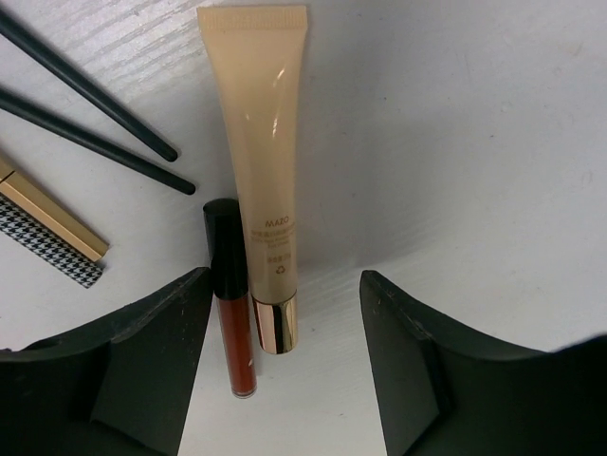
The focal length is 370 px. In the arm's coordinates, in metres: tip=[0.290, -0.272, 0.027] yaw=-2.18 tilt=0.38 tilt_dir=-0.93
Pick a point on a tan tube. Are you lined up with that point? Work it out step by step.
Tan tube: pixel (255, 142)
Going straight down, the gripper lands at: (286, 276)
Error right in the picture ~ -0.009 m
Error up in the picture ~ 0.057 m
Picture right, in the arm's axes = (cos(yaw), sin(yaw)) = (cos(-2.18), sin(-2.18)) = (-0.572, -0.820)
Picture up, in the arm's axes = (-sin(yaw), cos(yaw)) = (0.820, -0.572)
Move = error right * picture right + error up * picture up = -0.009 * (-0.572, -0.820) + 0.057 * (0.820, -0.572) = (0.052, -0.025) m
Goal = tip + move = (0.290, -0.272) + (0.052, -0.025) = (0.342, -0.297) m
Distance to move = sqrt(0.052**2 + (-0.025)**2) = 0.058 m
Lined up (within 0.02 m)? 0.058 >= 0.02, so no
